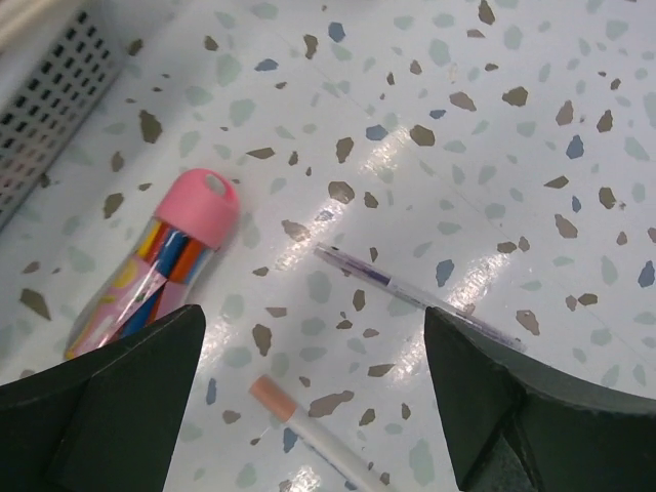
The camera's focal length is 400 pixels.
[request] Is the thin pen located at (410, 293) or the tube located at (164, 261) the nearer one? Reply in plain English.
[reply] From the camera's viewpoint, the closer of the thin pen located at (410, 293) and the tube located at (164, 261) is the tube.
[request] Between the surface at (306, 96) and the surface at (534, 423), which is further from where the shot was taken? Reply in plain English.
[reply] Comparing how far the surface at (534, 423) and the surface at (306, 96) are from the camera, the farther is the surface at (306, 96).
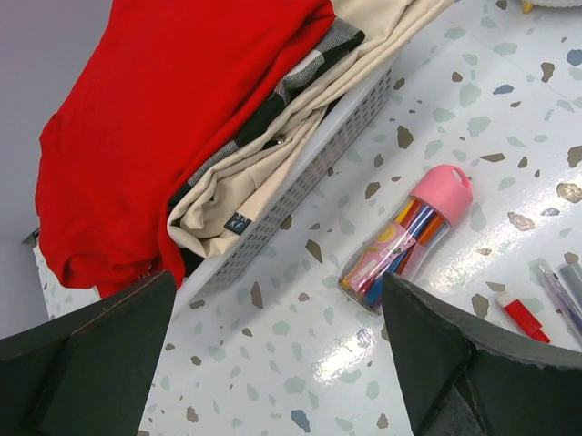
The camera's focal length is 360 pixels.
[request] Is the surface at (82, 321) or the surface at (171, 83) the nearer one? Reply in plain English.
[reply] From the camera's viewpoint, the closer of the surface at (82, 321) and the surface at (171, 83) is the surface at (82, 321).
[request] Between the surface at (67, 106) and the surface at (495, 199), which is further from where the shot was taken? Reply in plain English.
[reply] Comparing how far the surface at (495, 199) and the surface at (67, 106) are from the camera, the farther is the surface at (67, 106).
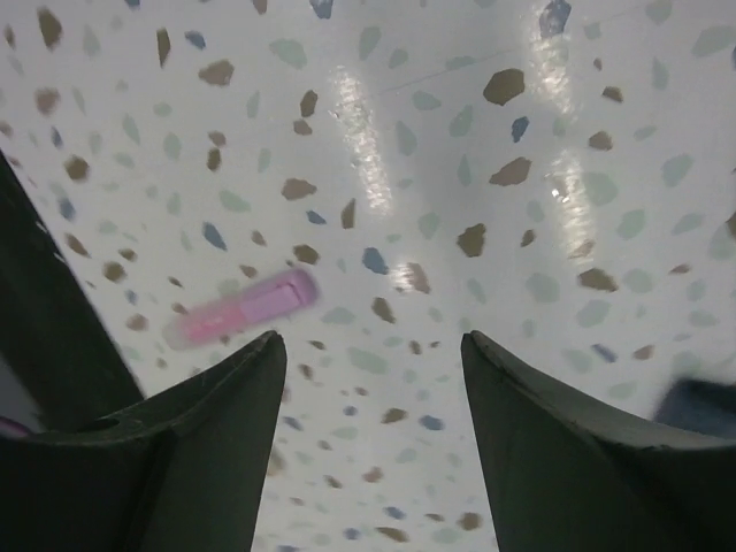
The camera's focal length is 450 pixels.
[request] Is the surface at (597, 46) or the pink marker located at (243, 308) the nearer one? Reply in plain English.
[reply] From the camera's viewpoint, the closer of the surface at (597, 46) and the pink marker located at (243, 308) is the surface at (597, 46).
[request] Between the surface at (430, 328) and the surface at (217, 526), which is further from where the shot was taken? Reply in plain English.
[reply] Comparing how far the surface at (217, 526) and the surface at (430, 328) are from the camera, the farther is the surface at (430, 328).
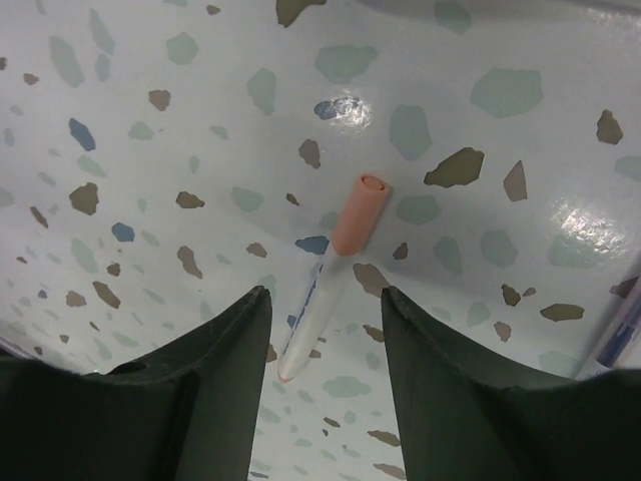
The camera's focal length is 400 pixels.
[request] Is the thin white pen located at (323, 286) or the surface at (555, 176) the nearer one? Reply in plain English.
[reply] From the camera's viewpoint, the closer of the thin white pen located at (323, 286) and the surface at (555, 176) is the surface at (555, 176).
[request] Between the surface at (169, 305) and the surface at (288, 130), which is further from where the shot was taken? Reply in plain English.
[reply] Comparing how far the surface at (288, 130) and the surface at (169, 305) are from the camera, the farther is the surface at (169, 305).
